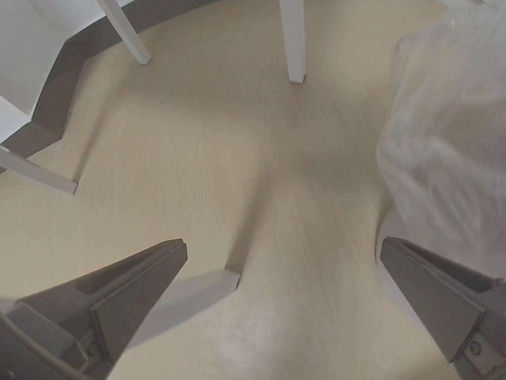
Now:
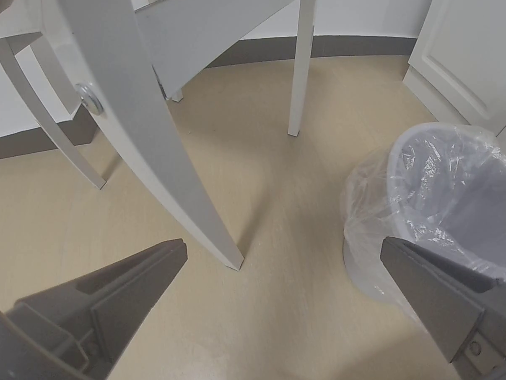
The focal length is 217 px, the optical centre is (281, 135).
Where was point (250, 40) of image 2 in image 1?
out of view
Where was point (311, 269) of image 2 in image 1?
[334, 283]
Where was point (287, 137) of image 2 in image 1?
[289, 87]
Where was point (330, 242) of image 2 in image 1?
[361, 240]
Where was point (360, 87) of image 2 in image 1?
[384, 6]
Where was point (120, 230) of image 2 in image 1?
[98, 242]
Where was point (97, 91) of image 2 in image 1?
moved
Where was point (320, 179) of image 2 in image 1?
[341, 144]
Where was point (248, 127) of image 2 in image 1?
[234, 80]
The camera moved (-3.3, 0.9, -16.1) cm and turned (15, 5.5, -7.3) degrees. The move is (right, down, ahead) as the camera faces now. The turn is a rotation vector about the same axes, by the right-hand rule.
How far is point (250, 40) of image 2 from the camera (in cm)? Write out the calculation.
Same point in image 1: out of view, so can't triangulate
Estimated depth ≈ 71.7 cm
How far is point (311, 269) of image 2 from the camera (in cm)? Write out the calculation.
Same point in image 1: (334, 283)
Lens distortion: too large to triangulate
Estimated depth ≈ 34.1 cm
